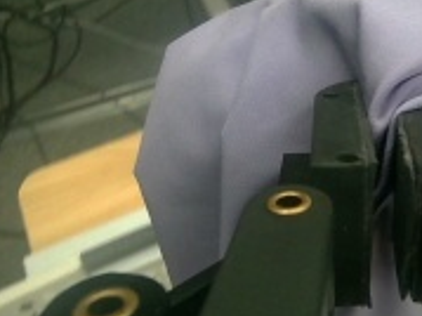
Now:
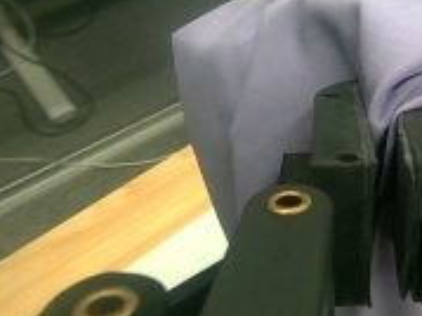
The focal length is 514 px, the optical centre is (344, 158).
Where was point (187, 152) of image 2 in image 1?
hidden
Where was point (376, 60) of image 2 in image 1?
moved
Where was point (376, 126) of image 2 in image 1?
moved
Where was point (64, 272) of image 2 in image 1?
hidden
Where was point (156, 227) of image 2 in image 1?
hidden
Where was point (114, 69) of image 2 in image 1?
out of view
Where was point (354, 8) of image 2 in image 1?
moved
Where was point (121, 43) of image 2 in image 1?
out of view
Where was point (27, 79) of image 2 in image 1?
out of view
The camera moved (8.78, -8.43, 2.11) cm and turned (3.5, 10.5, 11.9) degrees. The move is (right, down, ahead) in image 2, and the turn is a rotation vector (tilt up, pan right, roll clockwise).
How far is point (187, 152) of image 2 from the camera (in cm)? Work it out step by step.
In image 1: hidden, so can't triangulate
Depth ≈ 58.5 cm
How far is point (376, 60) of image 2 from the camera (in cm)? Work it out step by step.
In image 1: it moved, so can't triangulate
Depth ≈ 10.6 cm
